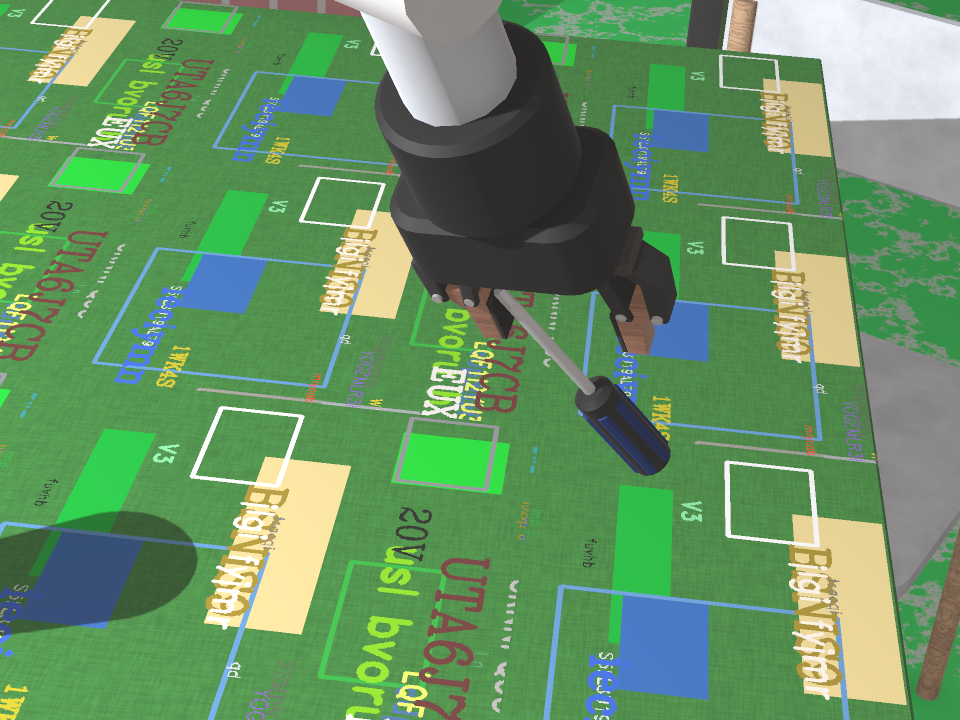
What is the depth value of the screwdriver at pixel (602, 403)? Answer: Around 742 millimeters
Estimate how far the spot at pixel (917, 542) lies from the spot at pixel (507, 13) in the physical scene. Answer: Around 2510 millimeters
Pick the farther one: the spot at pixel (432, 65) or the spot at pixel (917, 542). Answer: The spot at pixel (917, 542)
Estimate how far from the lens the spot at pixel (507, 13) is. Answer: Around 3899 millimeters
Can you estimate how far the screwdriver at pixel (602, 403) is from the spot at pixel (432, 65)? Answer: Around 236 millimeters
